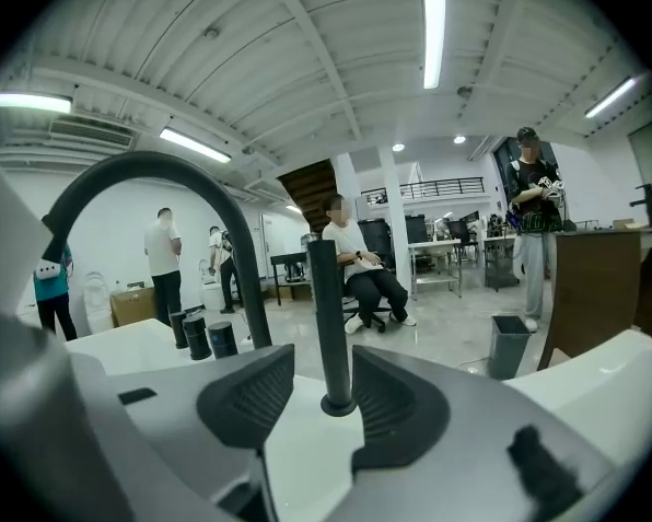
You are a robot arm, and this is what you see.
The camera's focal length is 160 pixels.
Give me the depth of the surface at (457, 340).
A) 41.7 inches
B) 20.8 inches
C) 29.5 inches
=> A
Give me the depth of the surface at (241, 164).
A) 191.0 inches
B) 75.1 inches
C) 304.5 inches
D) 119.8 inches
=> D
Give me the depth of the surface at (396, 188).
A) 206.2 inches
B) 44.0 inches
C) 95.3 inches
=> C
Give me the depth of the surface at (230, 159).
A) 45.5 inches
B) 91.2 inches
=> B
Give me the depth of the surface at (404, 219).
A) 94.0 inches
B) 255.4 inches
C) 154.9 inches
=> A
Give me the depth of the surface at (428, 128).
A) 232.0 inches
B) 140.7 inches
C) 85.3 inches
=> C
